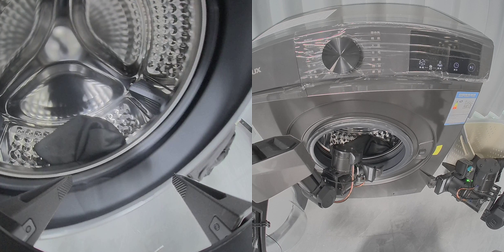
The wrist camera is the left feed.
what's the real distance the dark garment seen at <81, 139> to the steel drum seen at <58, 46>
Give it in inches. approximately 8.4 in
Can you tell if the dark garment seen at <81, 139> is closer to the camera than point <165, 123>? Write 1 for yes and 0 for no. 0
Report the depth value at point <42, 63>. Give it in inches. approximately 7.2 in
What's the depth of point <79, 174> in this frame in inches? approximately 5.5 in
Is the steel drum seen at <58, 46> nearer to the camera than point <55, 81>, or the other way round? the steel drum seen at <58, 46>
What is the distance between the camera and point <181, 183> in inches? approximately 3.4 in
What depth does the camera see point <59, 107> at in inches? approximately 11.2 in
